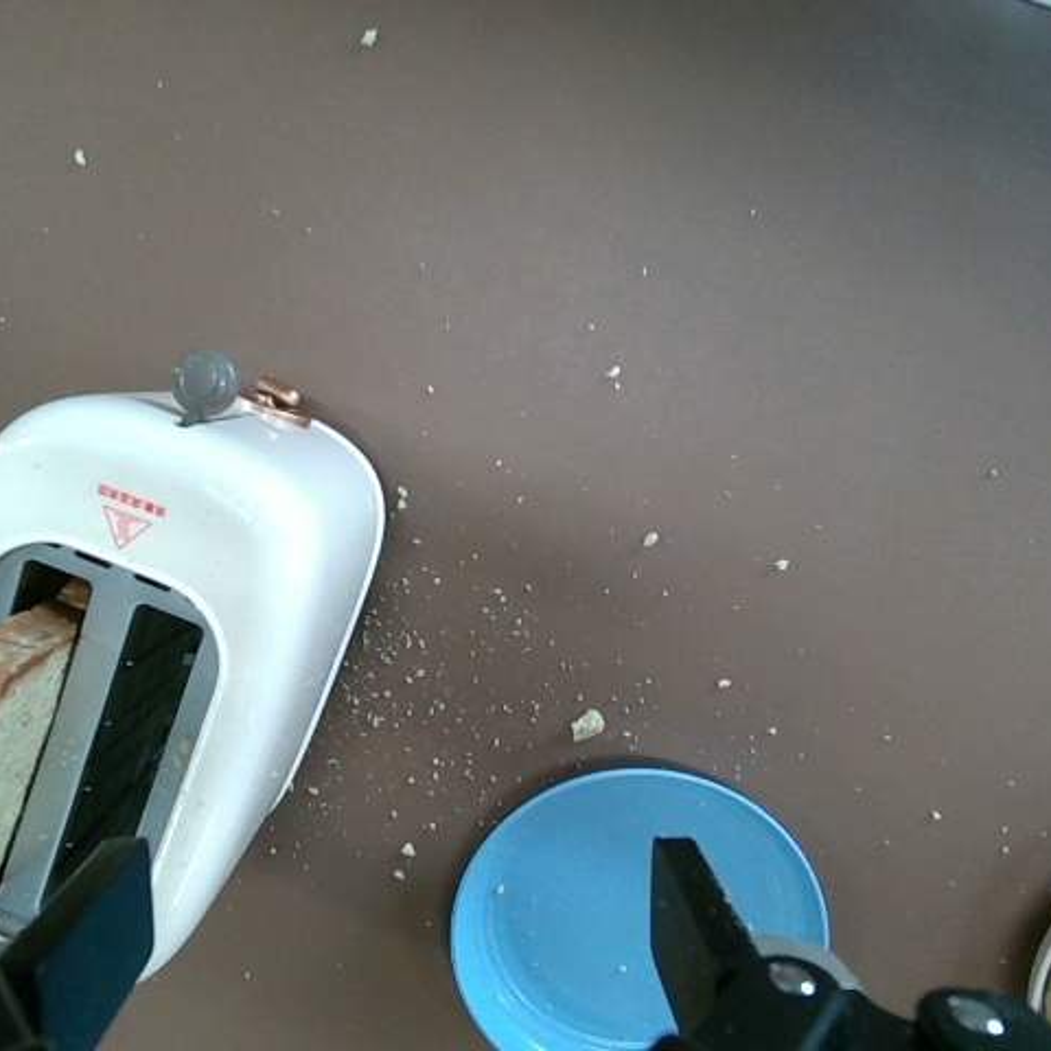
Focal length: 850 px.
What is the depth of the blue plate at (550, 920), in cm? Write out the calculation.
True span: about 19.3 cm
Edge pixels: (462, 998), (772, 817)
Span in the image = sqrt((772 - 462)^2 + (998 - 817)^2) = 359 px
Distance = focal length * true span / span in the image = 850 * 19.3 / 359 = 45.7 cm
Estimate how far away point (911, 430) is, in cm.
42.0
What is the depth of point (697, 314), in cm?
41.6
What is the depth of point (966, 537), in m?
0.43
